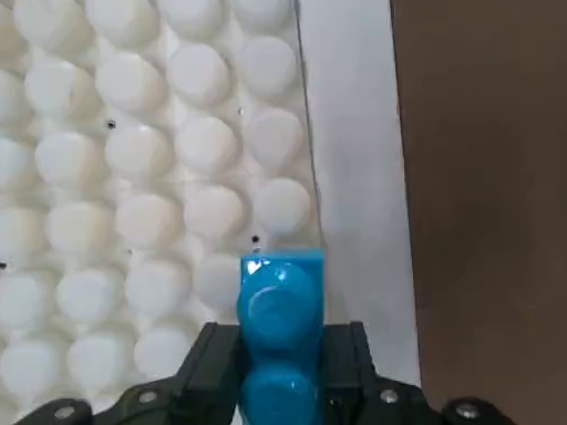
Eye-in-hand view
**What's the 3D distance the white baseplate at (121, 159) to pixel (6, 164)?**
5.1cm

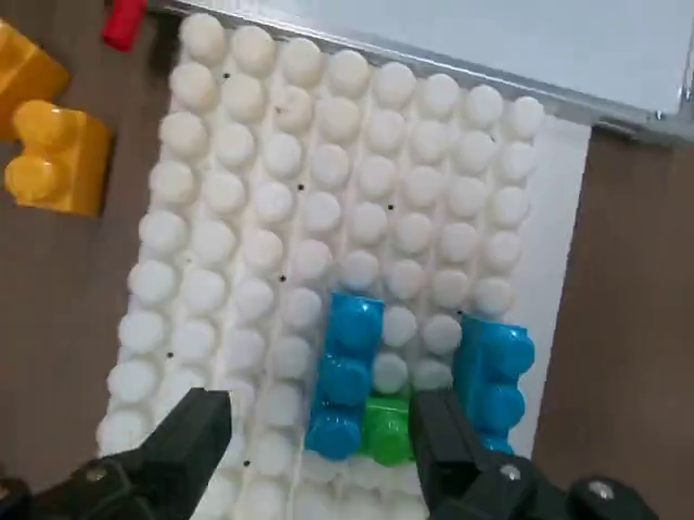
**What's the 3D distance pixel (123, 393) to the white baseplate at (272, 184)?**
15.9cm

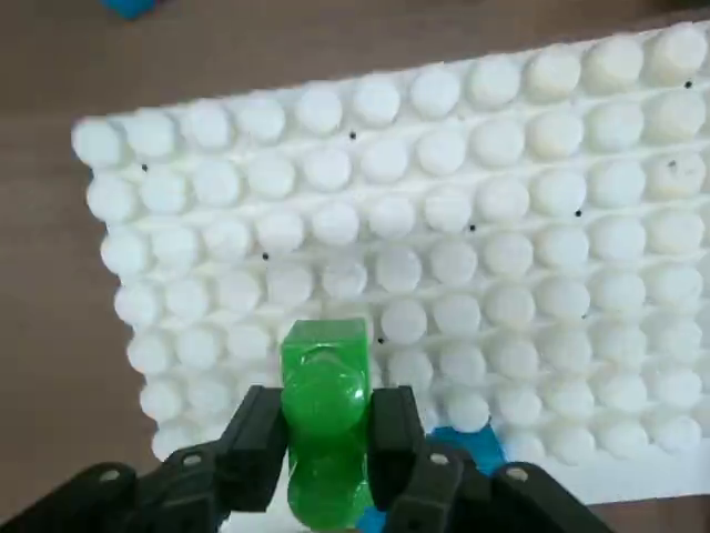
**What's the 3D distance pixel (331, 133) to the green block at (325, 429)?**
16.8cm

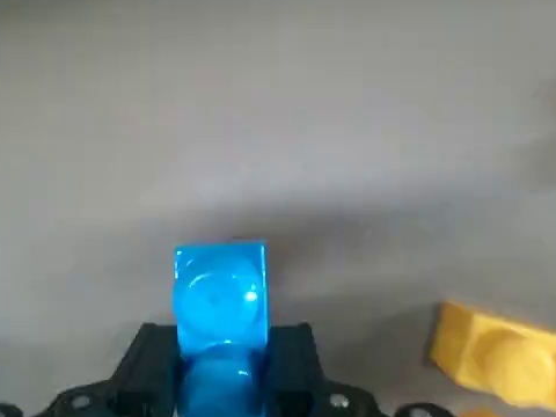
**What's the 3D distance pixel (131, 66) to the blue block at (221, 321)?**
17.1cm

